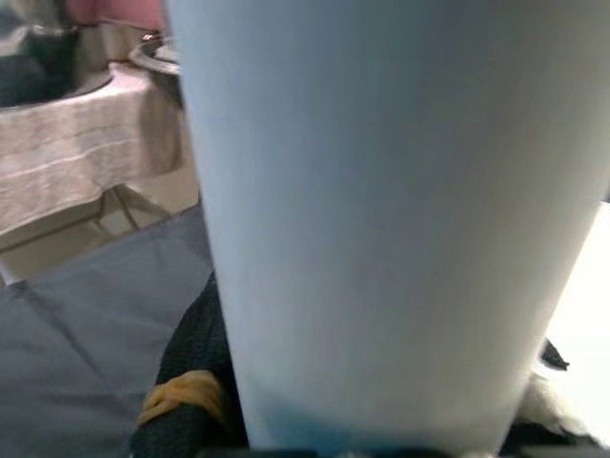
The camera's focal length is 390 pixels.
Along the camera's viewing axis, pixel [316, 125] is 4.1 cm out.
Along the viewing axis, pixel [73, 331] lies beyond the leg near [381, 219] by 22.5 cm.
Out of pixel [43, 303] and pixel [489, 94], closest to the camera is pixel [489, 94].
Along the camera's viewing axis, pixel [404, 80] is 3.8 cm out.
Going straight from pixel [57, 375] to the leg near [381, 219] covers 27.0 cm.
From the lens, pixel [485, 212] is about 4.3 cm away.
